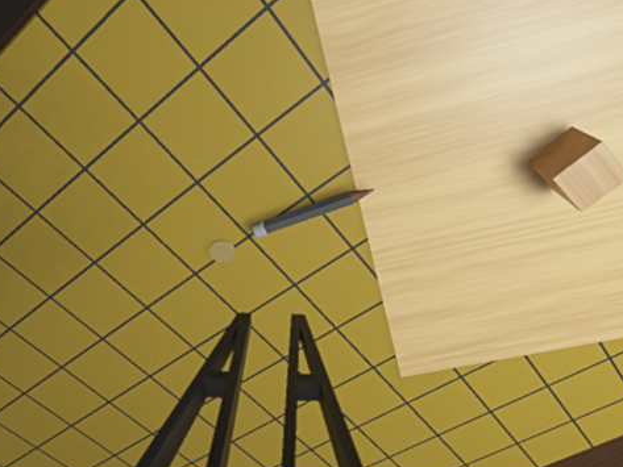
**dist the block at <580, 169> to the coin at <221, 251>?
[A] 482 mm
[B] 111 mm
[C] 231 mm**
[C]

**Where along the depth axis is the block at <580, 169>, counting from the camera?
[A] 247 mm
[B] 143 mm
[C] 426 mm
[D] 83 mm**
[A]

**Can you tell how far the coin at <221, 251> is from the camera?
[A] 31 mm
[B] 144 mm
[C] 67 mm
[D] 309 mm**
[D]

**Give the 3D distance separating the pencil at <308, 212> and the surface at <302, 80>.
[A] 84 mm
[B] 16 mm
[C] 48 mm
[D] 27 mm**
[A]

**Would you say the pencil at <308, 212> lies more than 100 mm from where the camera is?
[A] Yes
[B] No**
[A]

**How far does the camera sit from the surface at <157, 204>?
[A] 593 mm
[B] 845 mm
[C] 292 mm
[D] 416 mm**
[C]

